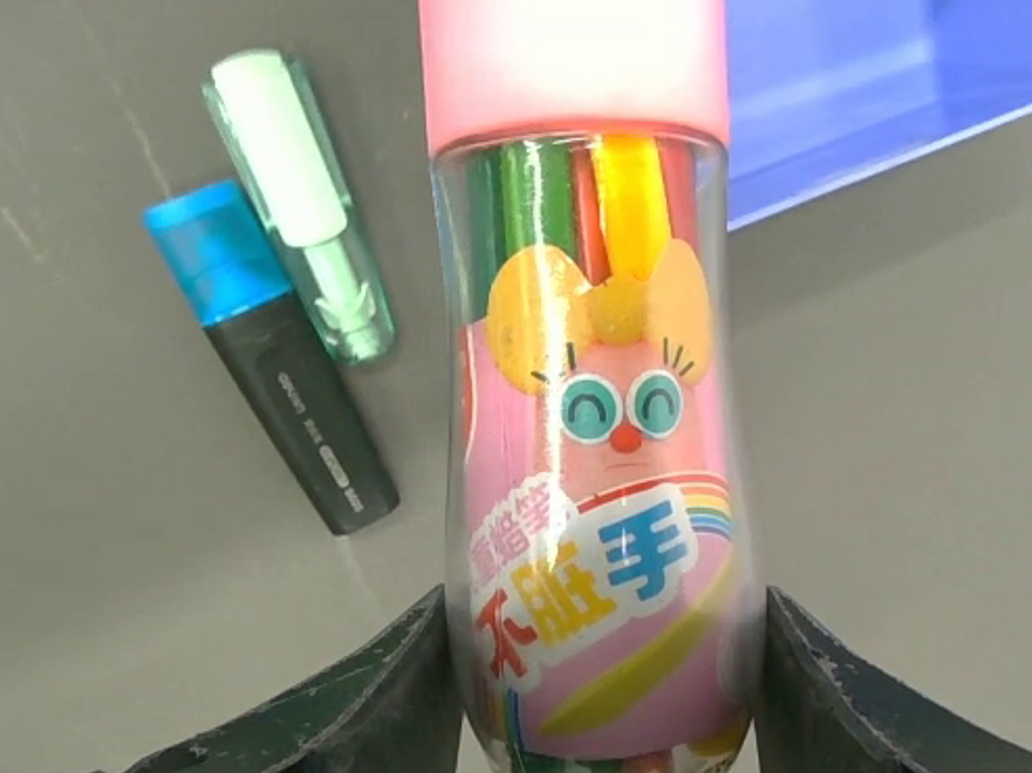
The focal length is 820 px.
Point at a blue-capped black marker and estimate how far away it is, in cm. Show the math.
Location: (207, 232)
Opposite edges: (186, 195), (367, 523)
Size in the image = √((367 − 186)² + (523 − 195)²) = 375 px
True size ≈ 10.3 cm
Distance from the camera = focal length × true size / size in the image = 820 × 10.3 / 375 = 22.5 cm
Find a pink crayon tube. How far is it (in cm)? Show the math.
Location: (602, 573)
Opposite edges: (453, 405), (727, 393)
Size in the image = √((727 − 453)² + (405 − 393)²) = 274 px
True size ≈ 3.8 cm
Distance from the camera = focal length × true size / size in the image = 820 × 3.8 / 274 = 11.4 cm
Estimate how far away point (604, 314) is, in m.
0.103
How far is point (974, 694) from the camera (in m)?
0.405
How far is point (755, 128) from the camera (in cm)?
28.3
